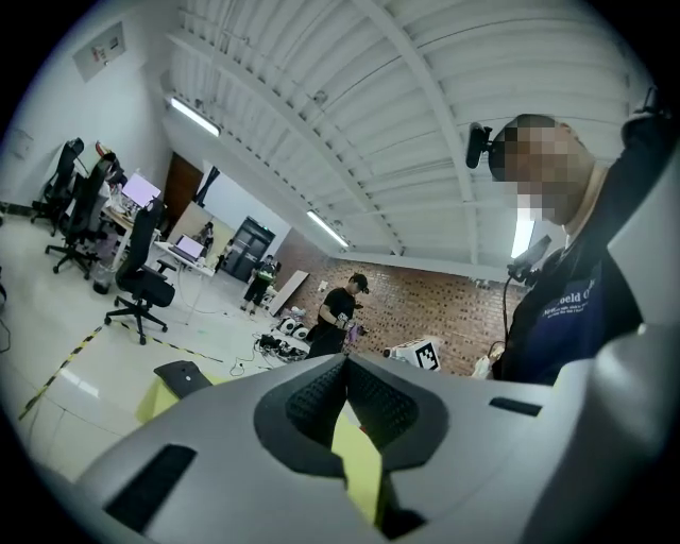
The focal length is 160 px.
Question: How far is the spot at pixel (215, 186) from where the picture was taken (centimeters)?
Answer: 510.1cm

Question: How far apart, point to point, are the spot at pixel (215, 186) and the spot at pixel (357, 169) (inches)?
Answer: 260.4in

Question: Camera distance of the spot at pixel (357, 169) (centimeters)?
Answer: 205.7cm

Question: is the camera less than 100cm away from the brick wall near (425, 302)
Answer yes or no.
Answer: No

